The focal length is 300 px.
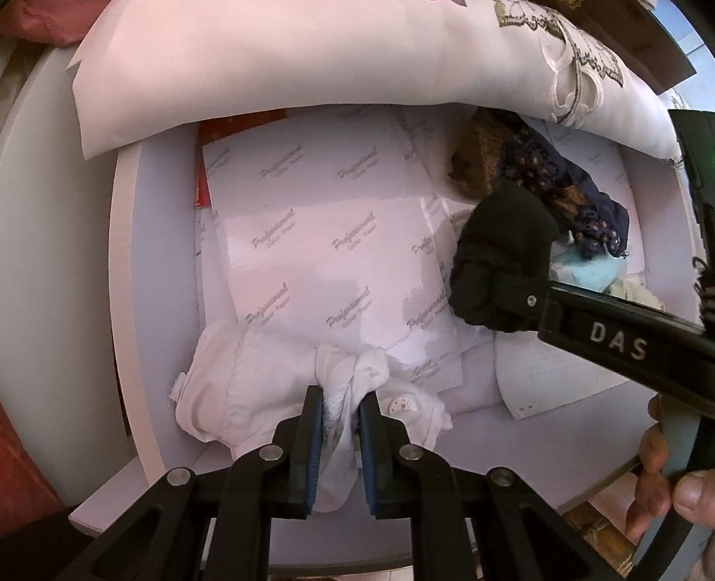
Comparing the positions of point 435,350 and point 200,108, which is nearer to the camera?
point 200,108

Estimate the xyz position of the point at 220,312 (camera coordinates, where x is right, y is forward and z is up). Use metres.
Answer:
(-0.089, 0.180, -0.013)

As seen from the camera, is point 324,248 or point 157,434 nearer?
point 157,434

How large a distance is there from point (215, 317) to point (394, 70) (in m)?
0.172

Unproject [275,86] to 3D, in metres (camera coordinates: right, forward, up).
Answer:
(-0.031, 0.097, 0.082)

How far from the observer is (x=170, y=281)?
0.499 feet

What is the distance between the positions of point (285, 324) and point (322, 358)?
0.064 meters

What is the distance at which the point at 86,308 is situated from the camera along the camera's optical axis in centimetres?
16.6

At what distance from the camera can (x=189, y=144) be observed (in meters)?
0.169

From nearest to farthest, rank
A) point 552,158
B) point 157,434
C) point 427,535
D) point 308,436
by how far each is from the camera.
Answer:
point 427,535 → point 308,436 → point 157,434 → point 552,158

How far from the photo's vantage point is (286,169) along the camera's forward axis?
0.187 meters

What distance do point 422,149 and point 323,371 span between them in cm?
16.8

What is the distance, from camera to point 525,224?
0.470ft

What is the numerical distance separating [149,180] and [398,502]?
181mm

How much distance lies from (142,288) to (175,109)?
89 millimetres

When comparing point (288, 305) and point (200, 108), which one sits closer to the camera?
point (200, 108)

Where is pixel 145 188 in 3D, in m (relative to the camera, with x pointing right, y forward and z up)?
(-0.111, 0.125, 0.057)

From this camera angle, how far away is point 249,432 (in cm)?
11.6

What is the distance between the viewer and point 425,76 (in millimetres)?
100

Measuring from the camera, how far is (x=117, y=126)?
8.7 centimetres

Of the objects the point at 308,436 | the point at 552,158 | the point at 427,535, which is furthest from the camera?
the point at 552,158

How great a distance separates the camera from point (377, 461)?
74mm

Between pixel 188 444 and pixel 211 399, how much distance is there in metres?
0.057
